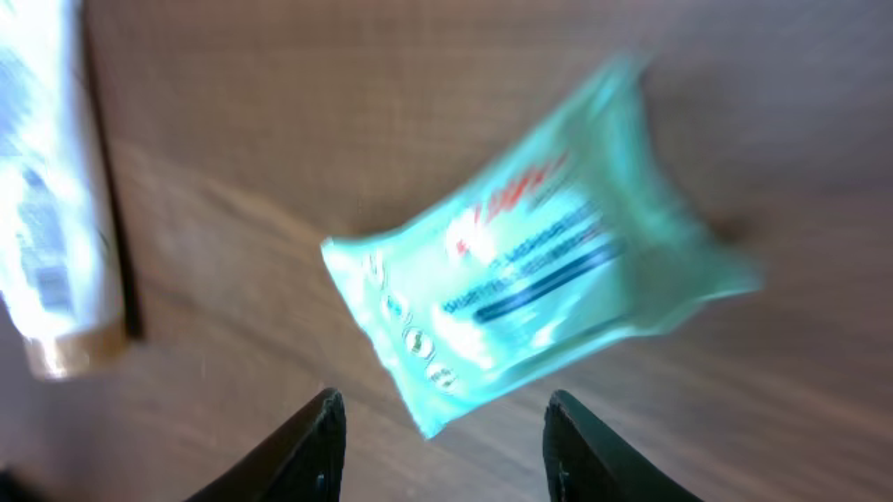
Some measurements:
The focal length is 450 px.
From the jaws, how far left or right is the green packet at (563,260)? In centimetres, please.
Best guess: 3.5 cm to the right.

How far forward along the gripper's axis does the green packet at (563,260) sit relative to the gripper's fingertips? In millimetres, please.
Around 48 mm forward.

